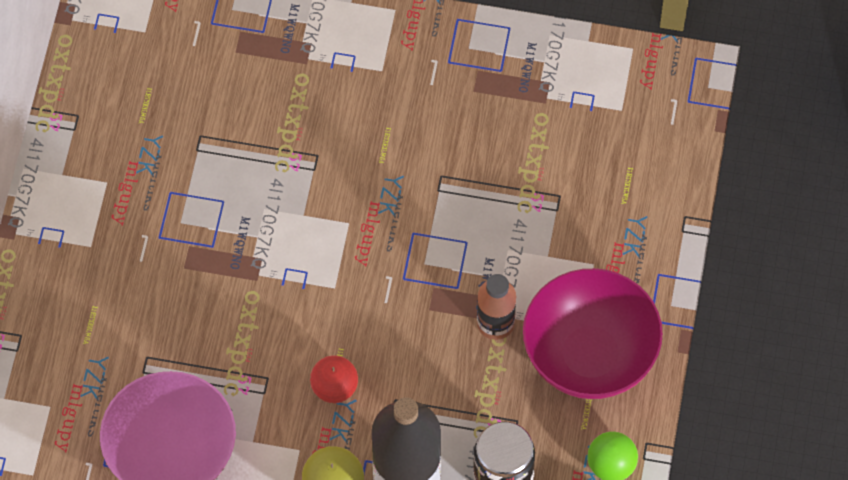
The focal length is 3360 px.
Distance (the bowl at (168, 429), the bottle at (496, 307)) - 0.47 m
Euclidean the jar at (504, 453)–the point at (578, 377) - 0.20 m
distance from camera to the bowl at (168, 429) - 4.49 m
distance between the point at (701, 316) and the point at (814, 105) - 0.44 m
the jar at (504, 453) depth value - 4.38 m
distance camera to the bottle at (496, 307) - 4.47 m
